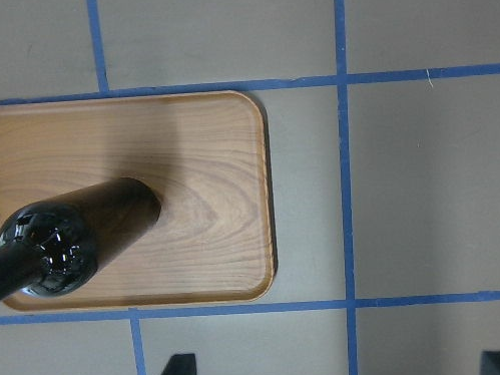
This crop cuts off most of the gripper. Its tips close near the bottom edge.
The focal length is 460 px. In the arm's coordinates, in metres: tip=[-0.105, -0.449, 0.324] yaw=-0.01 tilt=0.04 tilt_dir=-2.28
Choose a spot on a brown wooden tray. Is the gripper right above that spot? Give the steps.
Brown wooden tray: pixel (194, 145)
Where the gripper would land: (320, 207)
Error right in the image ≈ -0.129 m
Error up in the image ≈ 0.067 m
Image right, in the arm's axes = (cos(yaw), sin(yaw)) = (cos(-0.01), sin(-0.01)) = (1.000, -0.010)
Image up, in the arm's axes = (-sin(yaw), cos(yaw)) = (0.010, 1.000)
Move = error right × image right + error up × image up = -0.129 × (1.000, -0.010) + 0.067 × (0.010, 1.000) = (-0.128, 0.068) m
Target = tip + move = (-0.105, -0.449) + (-0.128, 0.068) = (-0.233, -0.381) m
Length of the move = √((-0.128)² + 0.068²) = 0.145 m
Lined up (within 0.02 m)? 0.145 ≥ 0.02, so no
